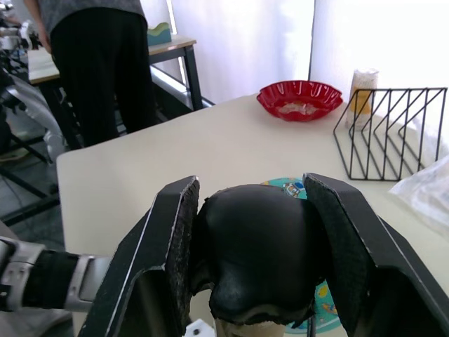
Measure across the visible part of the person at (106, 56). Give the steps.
Actual size ≈ 33.0 cm
Edge pixels: (59, 73), (147, 42)
Apparent size = √((147 - 59)² + (73 - 42)²) = 93 px
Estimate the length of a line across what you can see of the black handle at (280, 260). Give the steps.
Actual size ≈ 3.8 cm
Edge pixels: (192, 260), (329, 260)
Apparent size = 329 - 192 = 137 px
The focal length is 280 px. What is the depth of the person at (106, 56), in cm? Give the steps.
Distance from the camera = focal length × actual size / apparent size = 280 × 33.0 / 93 = 99.4 cm
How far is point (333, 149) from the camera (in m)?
0.64
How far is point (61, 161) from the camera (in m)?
0.76
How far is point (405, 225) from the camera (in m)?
0.45
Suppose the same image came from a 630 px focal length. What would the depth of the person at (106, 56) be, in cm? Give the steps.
Distance from the camera = focal length × actual size / apparent size = 630 × 33.0 / 93 = 223.5 cm
